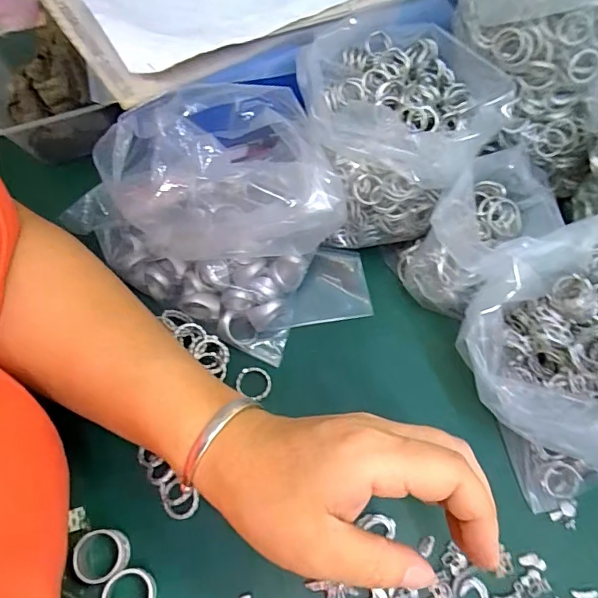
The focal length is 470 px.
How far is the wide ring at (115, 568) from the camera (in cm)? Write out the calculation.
Opposite edges: (72, 556), (130, 556)
Actual span ≈ 3.4 cm
Span in pixels = 130 - 72 = 58 px
Distance = focal length × actual span / span in pixels = 470 × 3.4 / 58 = 27.6 cm
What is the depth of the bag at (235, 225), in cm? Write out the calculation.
Opposite edges: (140, 106), (279, 365)
Actual span ≈ 20.6 cm
Span in pixels = √((279 - 140)² + (365 - 106)²) = 294 px
Distance = focal length × actual span / span in pixels = 470 × 20.6 / 294 = 32.9 cm
